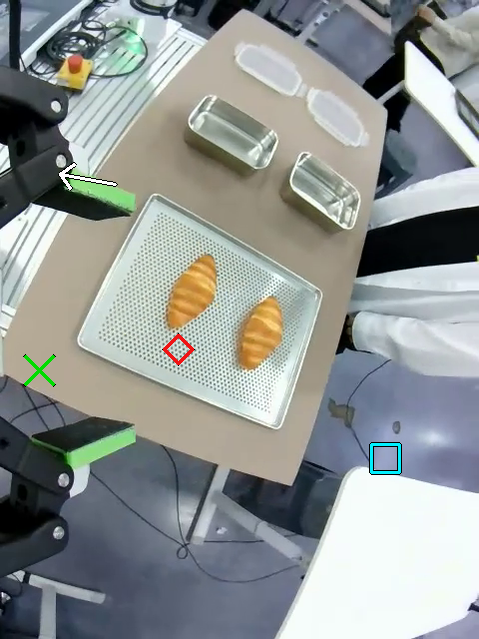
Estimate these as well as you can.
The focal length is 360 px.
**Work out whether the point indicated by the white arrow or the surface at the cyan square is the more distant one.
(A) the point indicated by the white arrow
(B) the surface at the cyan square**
B

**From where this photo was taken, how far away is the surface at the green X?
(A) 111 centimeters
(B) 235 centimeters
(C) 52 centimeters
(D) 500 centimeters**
C

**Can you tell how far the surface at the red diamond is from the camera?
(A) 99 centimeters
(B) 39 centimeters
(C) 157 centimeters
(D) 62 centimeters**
D

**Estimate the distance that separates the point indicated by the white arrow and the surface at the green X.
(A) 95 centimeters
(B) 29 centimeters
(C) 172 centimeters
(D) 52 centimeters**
D

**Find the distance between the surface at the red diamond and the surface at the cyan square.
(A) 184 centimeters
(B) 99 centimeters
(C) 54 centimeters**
A

